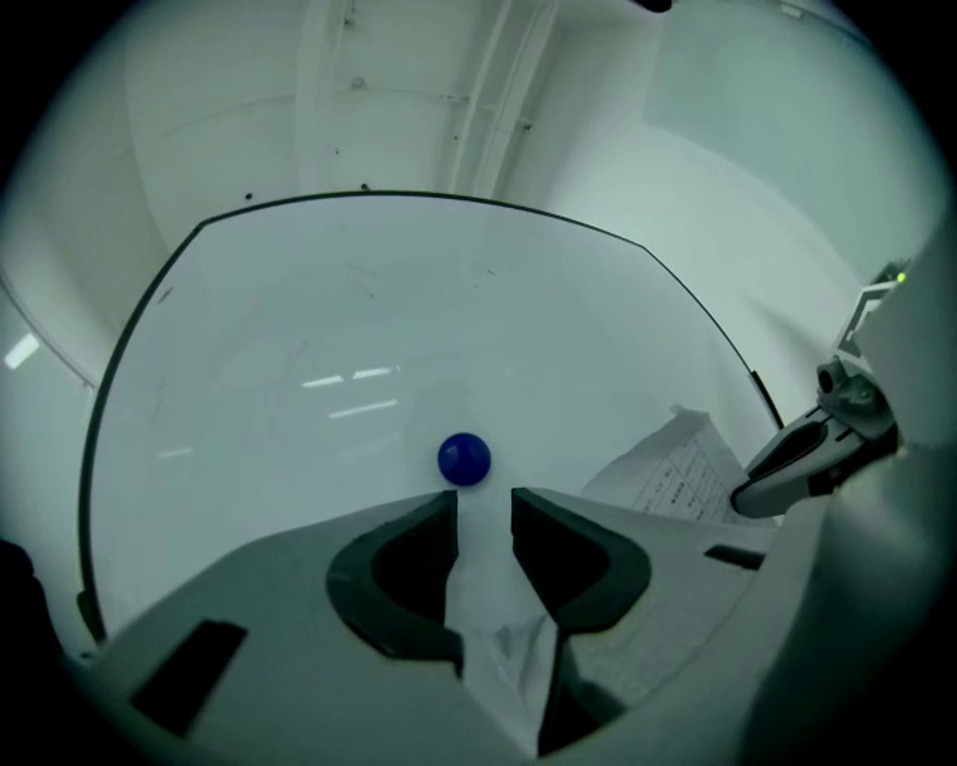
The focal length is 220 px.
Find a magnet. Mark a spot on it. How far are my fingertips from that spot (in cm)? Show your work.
Where the fingertips would meet: pixel (495, 484), depth: about 11.0 cm
Magnet: pixel (465, 460), depth: about 11.4 cm
Forward = object depth - fingertip depth = 11.4 - 11.0 = 0.4 cm
Right of the fingertips: about -1.5 cm
Down from the fingertips: about -1.2 cm
Total distance = sqrt(forward^2 + right^2 + down^2) = sqrt(0.4^2 + (-1.5)^2 + (-1.2)^2) = 2.0 cm
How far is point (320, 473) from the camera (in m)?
0.098
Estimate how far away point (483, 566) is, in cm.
9.5
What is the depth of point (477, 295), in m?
0.206
